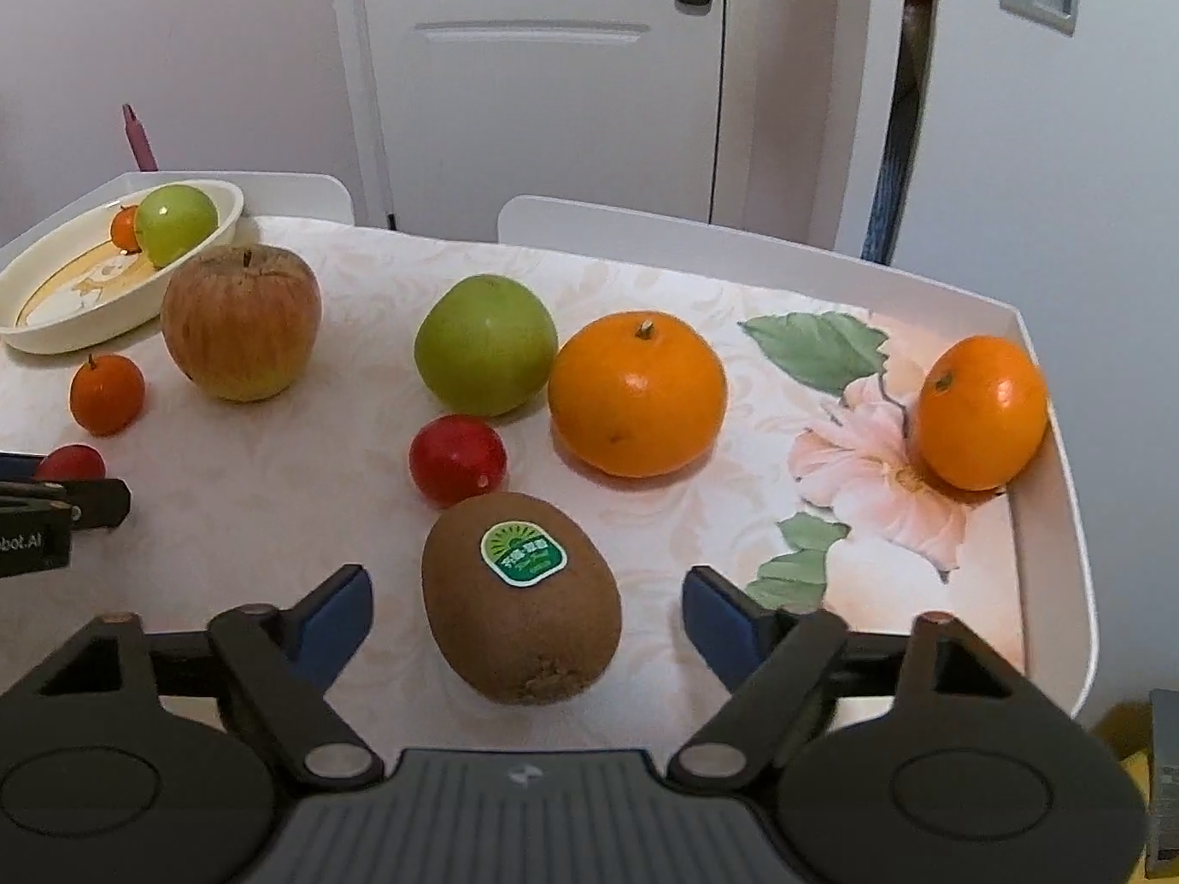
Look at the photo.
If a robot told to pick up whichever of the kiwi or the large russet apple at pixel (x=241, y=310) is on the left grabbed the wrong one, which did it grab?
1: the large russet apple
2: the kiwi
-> 2: the kiwi
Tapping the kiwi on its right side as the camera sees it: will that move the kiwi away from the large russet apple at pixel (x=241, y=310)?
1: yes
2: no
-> 2: no
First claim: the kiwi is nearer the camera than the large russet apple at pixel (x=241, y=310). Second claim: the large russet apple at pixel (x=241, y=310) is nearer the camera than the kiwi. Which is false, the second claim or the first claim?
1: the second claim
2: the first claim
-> 1: the second claim
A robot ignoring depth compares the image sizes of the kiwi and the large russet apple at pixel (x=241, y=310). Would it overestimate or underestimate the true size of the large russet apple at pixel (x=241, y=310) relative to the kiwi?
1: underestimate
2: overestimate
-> 1: underestimate
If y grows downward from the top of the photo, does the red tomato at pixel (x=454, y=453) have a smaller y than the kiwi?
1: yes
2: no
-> 1: yes
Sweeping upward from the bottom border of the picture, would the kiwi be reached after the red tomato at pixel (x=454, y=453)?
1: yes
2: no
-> 2: no
